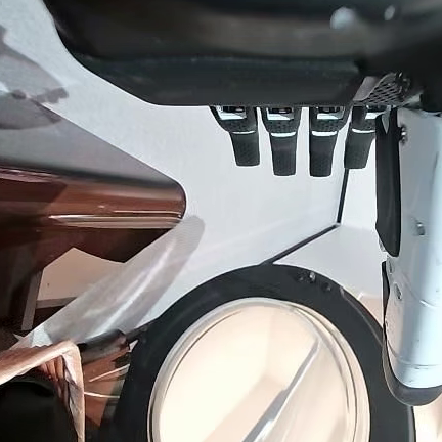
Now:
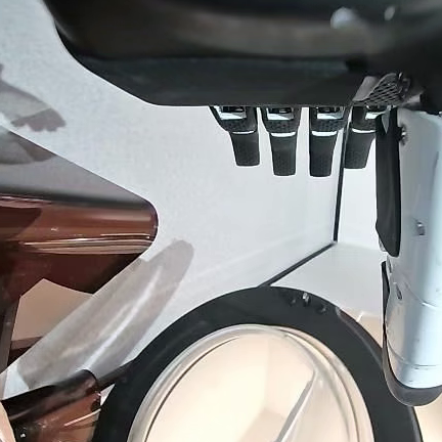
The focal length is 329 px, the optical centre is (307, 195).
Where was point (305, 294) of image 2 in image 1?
[312, 273]
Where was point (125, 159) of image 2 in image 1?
[144, 135]
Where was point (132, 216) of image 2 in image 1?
[159, 194]
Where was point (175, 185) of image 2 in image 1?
[190, 162]
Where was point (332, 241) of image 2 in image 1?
[335, 223]
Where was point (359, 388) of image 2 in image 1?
[359, 362]
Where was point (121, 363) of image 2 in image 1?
[136, 325]
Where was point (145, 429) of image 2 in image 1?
[165, 386]
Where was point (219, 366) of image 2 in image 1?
[230, 334]
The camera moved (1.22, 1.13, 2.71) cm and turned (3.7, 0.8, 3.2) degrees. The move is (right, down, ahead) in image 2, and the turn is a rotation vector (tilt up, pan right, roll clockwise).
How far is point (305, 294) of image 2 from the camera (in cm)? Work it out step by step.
In image 1: (312, 273)
Lens distortion: small
With the camera's turn undone = (312, 273) rotated by (-3.7, -0.8, -3.2) degrees = (312, 296)
Shift in x = 312 − 305 = 7 px, too small to triangulate
Estimated depth ≈ 52.1 cm
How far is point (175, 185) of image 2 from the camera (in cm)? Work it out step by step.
In image 1: (190, 162)
Lens distortion: small
With the camera's turn undone = (190, 162) rotated by (-3.7, -0.8, -3.2) degrees = (184, 190)
Shift in x = 184 − 175 = 9 px, too small to triangulate
Estimated depth ≈ 78.5 cm
